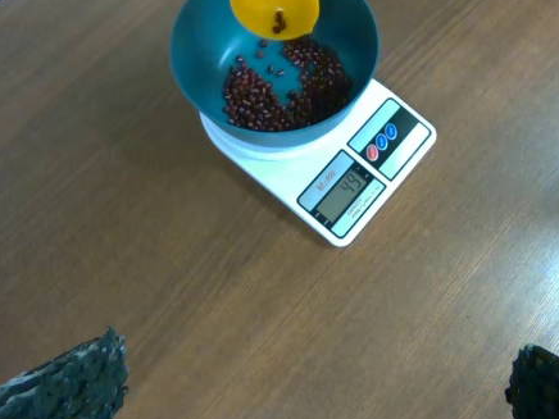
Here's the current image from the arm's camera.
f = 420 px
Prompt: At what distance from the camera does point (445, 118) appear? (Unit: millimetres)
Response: ~415 millimetres

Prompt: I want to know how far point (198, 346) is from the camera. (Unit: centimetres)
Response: ~37.7 centimetres

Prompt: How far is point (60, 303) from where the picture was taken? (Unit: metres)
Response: ~0.402 metres

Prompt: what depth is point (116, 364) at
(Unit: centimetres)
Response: ~9.7 centimetres

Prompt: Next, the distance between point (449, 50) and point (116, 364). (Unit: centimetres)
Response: ~45.7 centimetres

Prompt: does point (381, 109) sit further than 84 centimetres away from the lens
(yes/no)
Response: No

